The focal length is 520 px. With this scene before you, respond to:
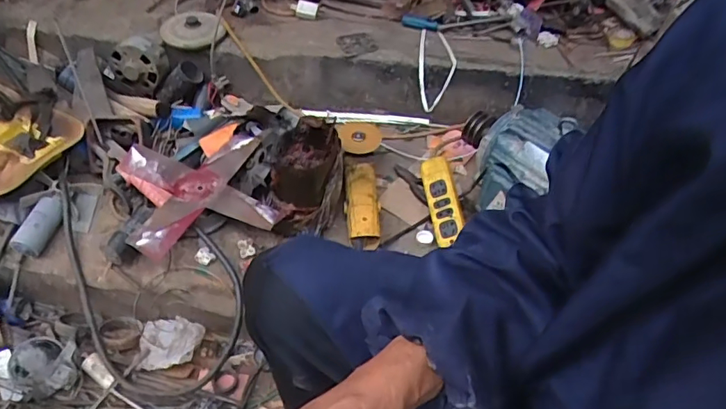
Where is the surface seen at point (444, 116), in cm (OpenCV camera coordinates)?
(18.7, -20.3, 119.6)

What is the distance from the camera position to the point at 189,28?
1.30 meters

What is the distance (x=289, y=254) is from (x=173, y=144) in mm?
803

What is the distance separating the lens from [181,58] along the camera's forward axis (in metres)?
1.29

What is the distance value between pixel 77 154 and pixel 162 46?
0.36 metres

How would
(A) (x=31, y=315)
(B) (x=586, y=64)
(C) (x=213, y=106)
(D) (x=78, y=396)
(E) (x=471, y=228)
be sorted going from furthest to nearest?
(C) (x=213, y=106) > (B) (x=586, y=64) > (A) (x=31, y=315) > (D) (x=78, y=396) > (E) (x=471, y=228)

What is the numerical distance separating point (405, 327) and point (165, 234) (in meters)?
0.67

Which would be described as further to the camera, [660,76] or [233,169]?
[233,169]

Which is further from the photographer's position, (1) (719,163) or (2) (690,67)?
(2) (690,67)

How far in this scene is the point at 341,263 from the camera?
506 mm

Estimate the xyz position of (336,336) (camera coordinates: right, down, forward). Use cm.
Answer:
(-2.4, 12.0, 47.2)

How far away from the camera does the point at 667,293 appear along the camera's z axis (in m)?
0.26

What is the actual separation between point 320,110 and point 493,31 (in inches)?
17.85

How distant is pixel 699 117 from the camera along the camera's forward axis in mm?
224

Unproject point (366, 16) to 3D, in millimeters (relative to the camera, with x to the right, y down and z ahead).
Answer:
(10, -473, 1303)

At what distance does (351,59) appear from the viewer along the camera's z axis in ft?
3.89

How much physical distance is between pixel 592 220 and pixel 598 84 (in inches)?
36.97

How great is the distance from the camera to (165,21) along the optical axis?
132.8cm

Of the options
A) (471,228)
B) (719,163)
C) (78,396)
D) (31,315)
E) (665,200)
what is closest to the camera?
(719,163)

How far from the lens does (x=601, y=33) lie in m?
1.21

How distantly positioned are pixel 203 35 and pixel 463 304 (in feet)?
3.69

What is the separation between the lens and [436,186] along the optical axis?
1.01 meters

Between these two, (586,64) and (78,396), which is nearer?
(78,396)
